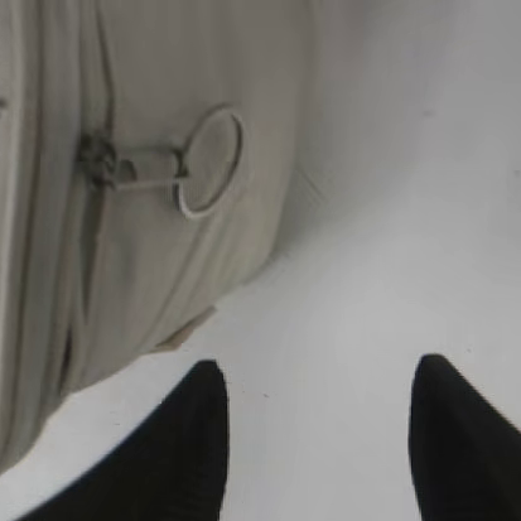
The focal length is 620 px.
By how much, and which way, is the bag at (109, 139) off to the side of the gripper?
4.6 cm left
Suppose you drive the end effector forward by 3 cm. Would you still come up short of the bag at (109, 139)? Reply YES or NO.
YES
